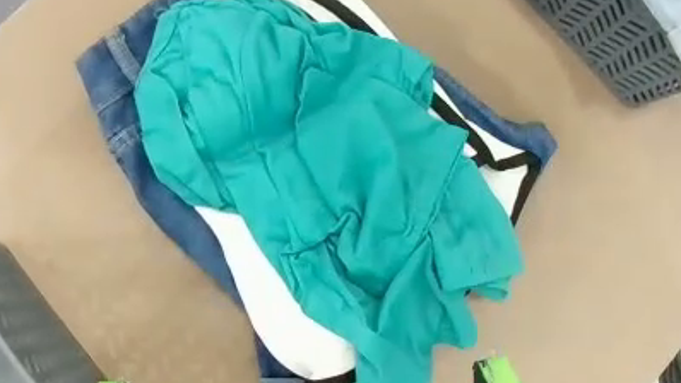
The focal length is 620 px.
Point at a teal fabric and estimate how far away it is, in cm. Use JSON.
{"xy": [283, 118], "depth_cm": 39.5}
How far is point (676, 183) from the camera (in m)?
0.45
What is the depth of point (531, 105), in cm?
46.2
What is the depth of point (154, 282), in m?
0.45
